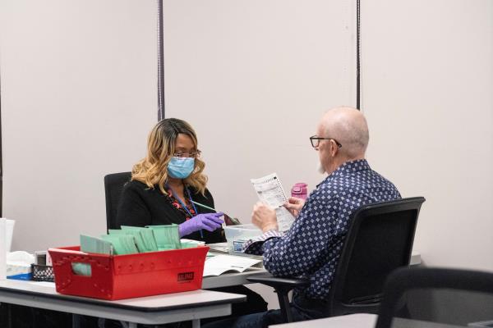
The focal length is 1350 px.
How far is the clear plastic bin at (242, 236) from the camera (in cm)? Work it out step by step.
Endpoints: (224, 232), (261, 232)
Physical size: about 15.6 cm
Size in the image = 261 - 224 = 37 px
Depth = focal length * physical size / size in the image = 1350 * 15.6 / 37 = 569.2 cm
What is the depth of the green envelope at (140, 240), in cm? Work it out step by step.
Endpoints: (121, 226), (157, 250)
Physical size: about 13.8 cm
Size in the image = sqrt((157 - 121)^2 + (250 - 226)^2) = 43 px
Depth = focal length * physical size / size in the image = 1350 * 13.8 / 43 = 433.3 cm
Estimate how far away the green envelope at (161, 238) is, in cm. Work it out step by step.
Endpoints: (146, 227), (178, 227)
Physical size: about 10.4 cm
Size in the image = 178 - 146 = 32 px
Depth = focal length * physical size / size in the image = 1350 * 10.4 / 32 = 438.8 cm
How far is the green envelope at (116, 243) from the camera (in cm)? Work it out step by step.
Endpoints: (100, 238), (133, 238)
Physical size: about 10.1 cm
Size in the image = 133 - 100 = 33 px
Depth = focal length * physical size / size in the image = 1350 * 10.1 / 33 = 413.2 cm
